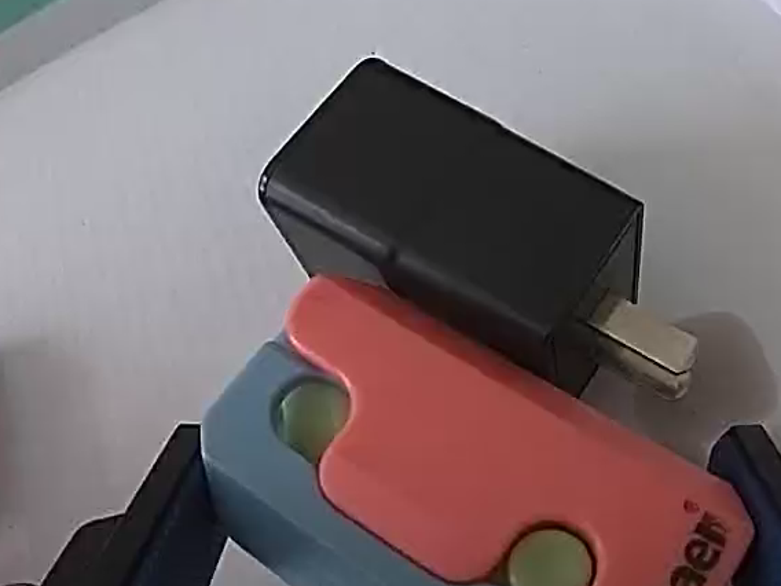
Across, is the black charger plug bigger than 4 cm? Reply YES or NO.
NO

